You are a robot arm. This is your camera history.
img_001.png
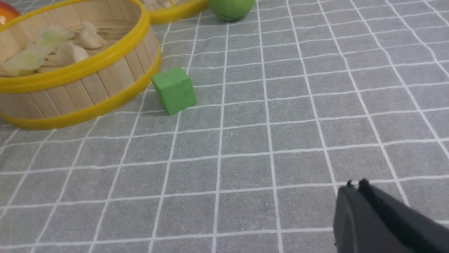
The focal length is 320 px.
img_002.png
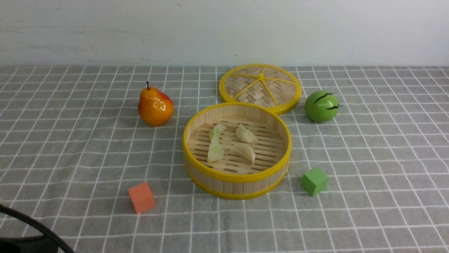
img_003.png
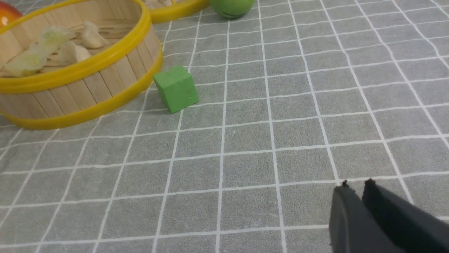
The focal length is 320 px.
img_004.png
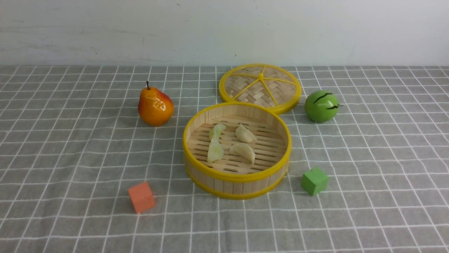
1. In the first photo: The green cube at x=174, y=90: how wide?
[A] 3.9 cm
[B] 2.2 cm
A
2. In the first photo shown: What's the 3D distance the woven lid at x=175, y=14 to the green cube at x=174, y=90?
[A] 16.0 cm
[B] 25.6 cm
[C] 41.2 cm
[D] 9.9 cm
B
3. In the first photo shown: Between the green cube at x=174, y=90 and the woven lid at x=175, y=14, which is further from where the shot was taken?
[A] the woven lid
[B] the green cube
A
